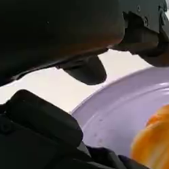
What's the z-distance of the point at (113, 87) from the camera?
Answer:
Looks like 254 mm.
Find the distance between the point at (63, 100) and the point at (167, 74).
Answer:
They're about 127 mm apart.
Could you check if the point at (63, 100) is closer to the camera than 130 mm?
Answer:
no
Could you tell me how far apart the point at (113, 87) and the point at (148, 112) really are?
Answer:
They're about 45 mm apart.
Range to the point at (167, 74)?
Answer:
About 243 mm.
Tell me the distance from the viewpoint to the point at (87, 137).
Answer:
About 229 mm from the camera.
